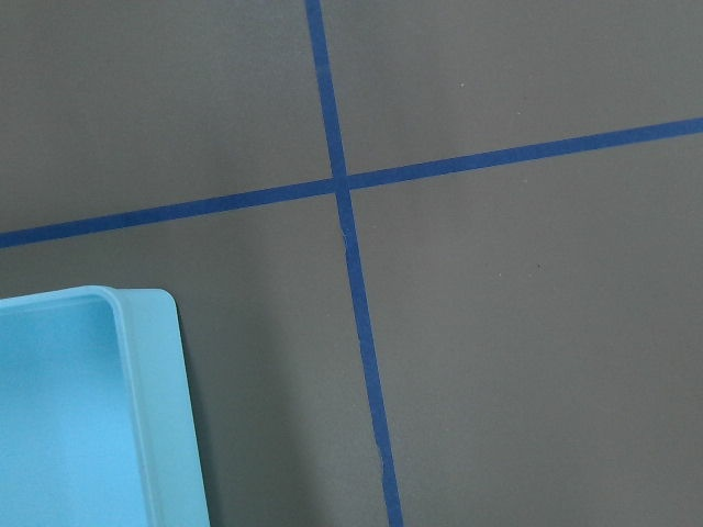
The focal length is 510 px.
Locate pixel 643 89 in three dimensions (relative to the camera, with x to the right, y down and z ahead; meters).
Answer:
(0.204, -0.121, 0.353)

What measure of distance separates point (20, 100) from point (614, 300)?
0.438 m

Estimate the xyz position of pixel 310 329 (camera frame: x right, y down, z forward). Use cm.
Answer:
(-2.9, 4.8, 35.6)

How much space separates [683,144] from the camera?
355mm

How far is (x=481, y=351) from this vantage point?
0.358m

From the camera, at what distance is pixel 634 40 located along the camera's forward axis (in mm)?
352

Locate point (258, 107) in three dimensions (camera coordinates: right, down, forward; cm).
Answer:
(-6.4, -10.7, 35.1)

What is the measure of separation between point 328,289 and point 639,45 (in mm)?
276

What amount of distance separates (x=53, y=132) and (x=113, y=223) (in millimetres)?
75

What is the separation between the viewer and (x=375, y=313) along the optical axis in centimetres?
35.7

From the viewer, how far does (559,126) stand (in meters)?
0.354

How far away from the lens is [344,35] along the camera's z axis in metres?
0.350

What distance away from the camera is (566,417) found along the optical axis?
14.19 inches

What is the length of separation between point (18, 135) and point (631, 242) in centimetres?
43.4

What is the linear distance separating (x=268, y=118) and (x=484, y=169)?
0.508 feet

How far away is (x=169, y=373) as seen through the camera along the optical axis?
31.5 cm

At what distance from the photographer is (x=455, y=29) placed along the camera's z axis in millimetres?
351

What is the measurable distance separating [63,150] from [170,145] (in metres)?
0.075
